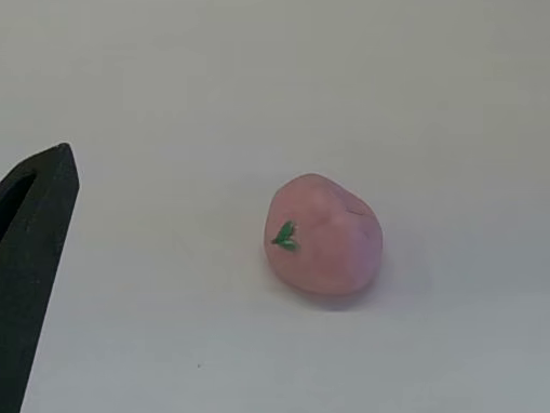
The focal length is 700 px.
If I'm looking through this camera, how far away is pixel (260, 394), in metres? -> 0.292 m
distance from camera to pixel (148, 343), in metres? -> 0.314 m
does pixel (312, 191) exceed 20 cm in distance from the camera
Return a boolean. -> True
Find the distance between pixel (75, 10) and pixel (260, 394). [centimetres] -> 41.4 cm
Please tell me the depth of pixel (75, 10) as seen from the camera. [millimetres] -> 584 mm
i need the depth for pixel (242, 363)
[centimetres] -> 30.4 cm
